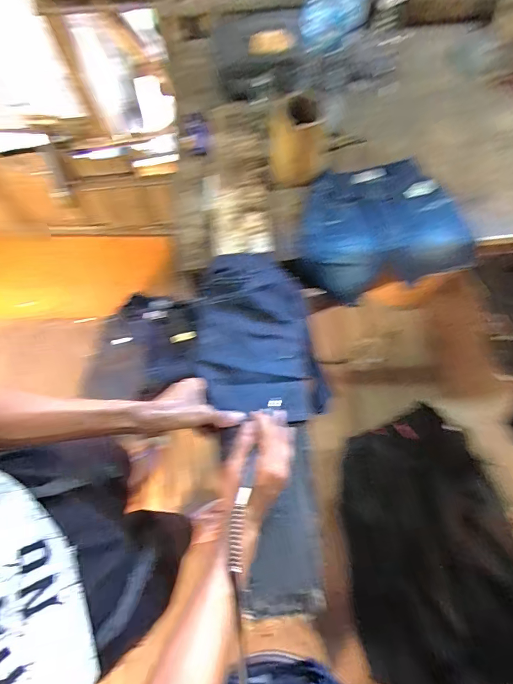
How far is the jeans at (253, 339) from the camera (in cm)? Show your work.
Edges: (261, 253), (261, 410)
Physical size ~ 27.0 cm
Size in the image = 410 - 253 = 157 px
Focal length ~ 390 px
Distance from the camera = focal length * physical size / size in the image = 390 * 27.0 / 157 = 67.1 cm
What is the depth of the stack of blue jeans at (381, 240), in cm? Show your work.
Edges: (294, 235), (473, 235)
Physical size ~ 37.0 cm
Size in the image = 473 - 294 = 179 px
Distance from the camera = focal length * physical size / size in the image = 390 * 37.0 / 179 = 80.6 cm
